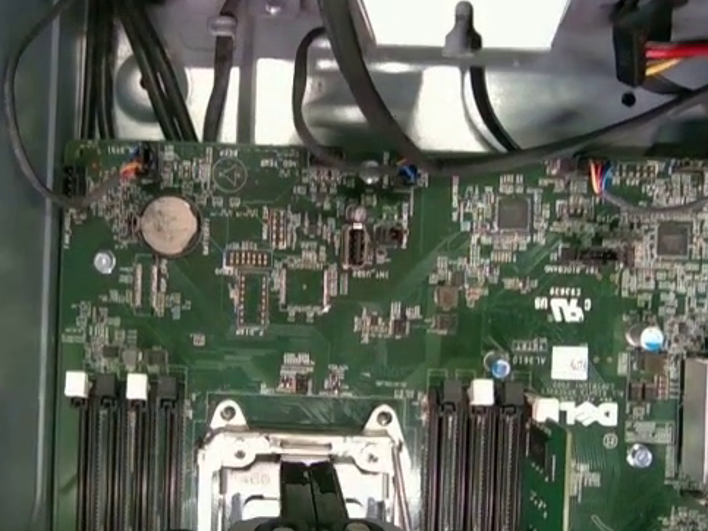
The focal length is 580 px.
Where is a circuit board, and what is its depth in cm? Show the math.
Pixel: (263, 279)
Opposite edges: (59, 357), (682, 367)
Span in the image = √((682 - 59)² + (367 - 357)²) = 623 px
Physical span ≈ 22.5 cm
Depth = focal length × physical span / span in the image = 580 × 22.5 / 623 = 20.9 cm
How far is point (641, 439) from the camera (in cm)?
20.7
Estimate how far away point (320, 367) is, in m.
0.208
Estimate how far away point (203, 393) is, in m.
0.208
